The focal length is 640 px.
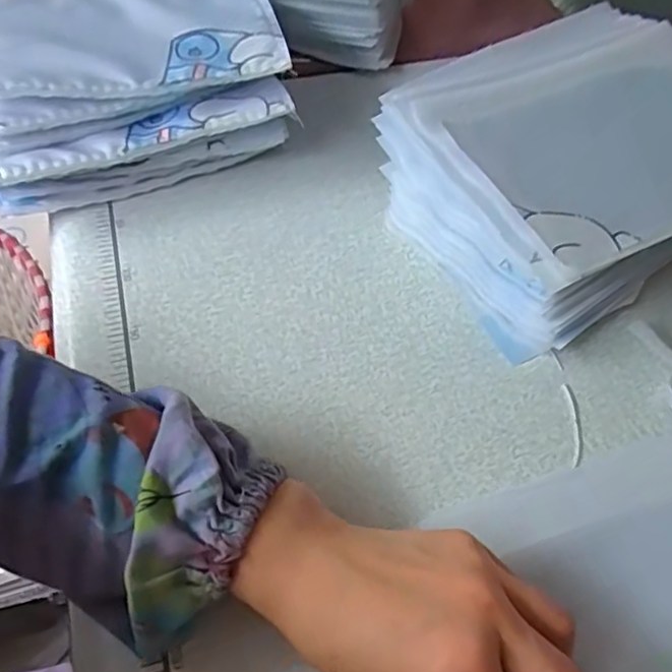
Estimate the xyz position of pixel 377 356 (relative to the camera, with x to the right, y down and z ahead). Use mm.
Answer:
(27, 14, 401)

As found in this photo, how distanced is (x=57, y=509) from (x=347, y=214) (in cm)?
28.9

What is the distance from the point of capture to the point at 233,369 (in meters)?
0.39

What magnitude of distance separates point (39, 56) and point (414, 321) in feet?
1.01

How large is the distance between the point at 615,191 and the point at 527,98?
10.0cm

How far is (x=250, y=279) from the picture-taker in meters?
0.44

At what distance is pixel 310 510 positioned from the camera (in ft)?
0.93

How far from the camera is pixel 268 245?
46.1 cm

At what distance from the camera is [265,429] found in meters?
0.37

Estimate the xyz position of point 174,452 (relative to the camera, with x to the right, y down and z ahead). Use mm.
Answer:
(-69, 51, 274)

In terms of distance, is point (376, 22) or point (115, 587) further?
point (376, 22)

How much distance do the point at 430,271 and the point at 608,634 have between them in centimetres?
25.4

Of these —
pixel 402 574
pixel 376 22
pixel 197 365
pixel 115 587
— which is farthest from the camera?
pixel 376 22

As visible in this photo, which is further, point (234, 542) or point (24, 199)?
point (24, 199)

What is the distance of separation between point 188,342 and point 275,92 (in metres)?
0.20

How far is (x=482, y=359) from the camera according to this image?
398 mm

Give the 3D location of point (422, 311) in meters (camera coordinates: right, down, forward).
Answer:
(0.057, -0.015, 0.421)

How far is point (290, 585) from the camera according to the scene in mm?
259

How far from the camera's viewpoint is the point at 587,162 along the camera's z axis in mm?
445

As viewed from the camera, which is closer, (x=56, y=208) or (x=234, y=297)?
(x=234, y=297)

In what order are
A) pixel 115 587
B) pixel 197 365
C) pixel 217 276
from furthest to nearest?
pixel 217 276
pixel 197 365
pixel 115 587

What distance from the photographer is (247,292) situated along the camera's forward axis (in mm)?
432

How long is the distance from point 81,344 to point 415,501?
0.23 meters
